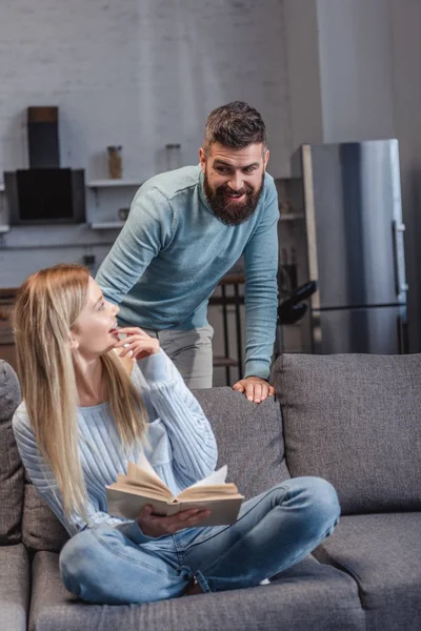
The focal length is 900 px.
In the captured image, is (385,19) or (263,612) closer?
(263,612)

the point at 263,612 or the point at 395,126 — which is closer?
the point at 263,612

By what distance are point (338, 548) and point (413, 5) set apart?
5341mm

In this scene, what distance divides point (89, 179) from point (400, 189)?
124 inches

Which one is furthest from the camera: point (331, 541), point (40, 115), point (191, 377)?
point (40, 115)

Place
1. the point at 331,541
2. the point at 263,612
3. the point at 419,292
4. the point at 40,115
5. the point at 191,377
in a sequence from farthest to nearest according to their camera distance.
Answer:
the point at 40,115 > the point at 419,292 > the point at 191,377 > the point at 331,541 > the point at 263,612

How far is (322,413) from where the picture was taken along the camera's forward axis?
8.48 ft

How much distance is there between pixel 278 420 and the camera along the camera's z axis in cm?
261

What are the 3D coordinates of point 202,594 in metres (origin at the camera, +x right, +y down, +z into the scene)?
(-0.02, 0.60, 1.93)

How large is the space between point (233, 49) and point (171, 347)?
6374mm

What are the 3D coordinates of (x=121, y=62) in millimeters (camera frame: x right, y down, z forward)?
(-845, -2405, 8516)

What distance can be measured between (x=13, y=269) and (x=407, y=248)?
3.64 m

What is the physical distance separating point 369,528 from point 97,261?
20.5 ft

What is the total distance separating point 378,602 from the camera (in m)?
1.96

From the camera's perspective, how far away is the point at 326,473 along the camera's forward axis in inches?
99.3

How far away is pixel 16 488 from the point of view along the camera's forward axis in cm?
238

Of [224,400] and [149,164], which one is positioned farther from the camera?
[149,164]

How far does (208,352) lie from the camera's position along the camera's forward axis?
119 inches

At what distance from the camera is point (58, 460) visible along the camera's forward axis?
197 cm

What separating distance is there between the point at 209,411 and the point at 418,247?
450 centimetres

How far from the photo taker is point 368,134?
7340mm

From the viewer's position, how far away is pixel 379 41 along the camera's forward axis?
7.34m

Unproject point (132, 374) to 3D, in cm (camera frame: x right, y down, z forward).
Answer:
(-19, 15, 220)
